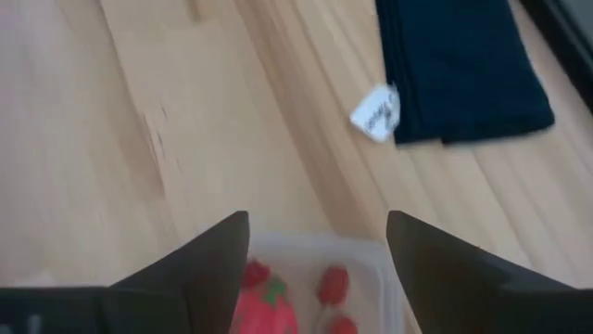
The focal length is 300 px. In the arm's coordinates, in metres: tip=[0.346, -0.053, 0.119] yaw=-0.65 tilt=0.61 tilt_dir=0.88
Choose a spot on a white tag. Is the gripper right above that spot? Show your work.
White tag: at (375, 113)
Spot straight below the gripper: (302, 234)
Gap right in the picture ≈ 0.064 m
Gap up in the picture ≈ 0.103 m
Picture right, in the arm's axes = (cos(yaw), sin(yaw)) = (cos(-0.65), sin(-0.65)) = (0.796, -0.605)
Picture up, in the arm's axes = (-sin(yaw), cos(yaw)) = (0.605, 0.796)
Move = gap right × picture right + gap up × picture up = 0.064 × (0.796, -0.605) + 0.103 × (0.605, 0.796) = (0.113, 0.043) m
Target = tip + move = (0.346, -0.053) + (0.113, 0.043) = (0.459, -0.010) m
Length of the move = √(0.113² + 0.043²) = 0.121 m
Lined up (within 0.02 m)? 0.121 ≥ 0.02, so no
